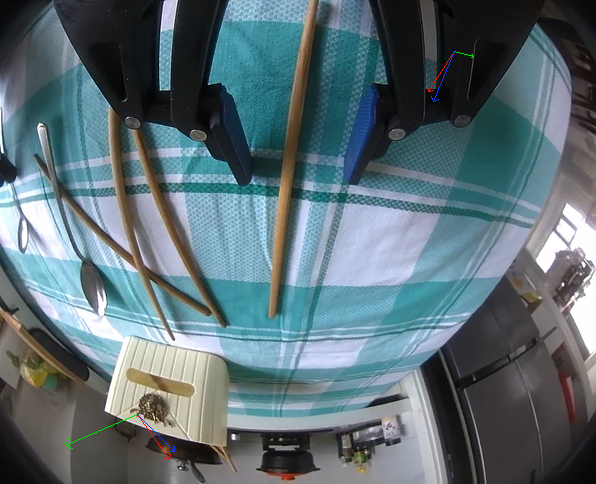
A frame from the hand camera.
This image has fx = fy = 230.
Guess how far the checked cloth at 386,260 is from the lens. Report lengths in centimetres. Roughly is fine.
17
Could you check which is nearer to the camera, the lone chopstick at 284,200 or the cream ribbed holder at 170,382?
lone chopstick
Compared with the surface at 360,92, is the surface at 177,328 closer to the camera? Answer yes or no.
no
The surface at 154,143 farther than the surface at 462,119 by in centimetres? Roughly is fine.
5
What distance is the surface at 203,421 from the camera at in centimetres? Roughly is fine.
18
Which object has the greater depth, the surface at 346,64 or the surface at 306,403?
surface at 306,403
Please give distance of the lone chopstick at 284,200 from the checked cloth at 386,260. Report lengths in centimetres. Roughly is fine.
10
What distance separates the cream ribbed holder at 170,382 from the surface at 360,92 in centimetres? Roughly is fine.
34
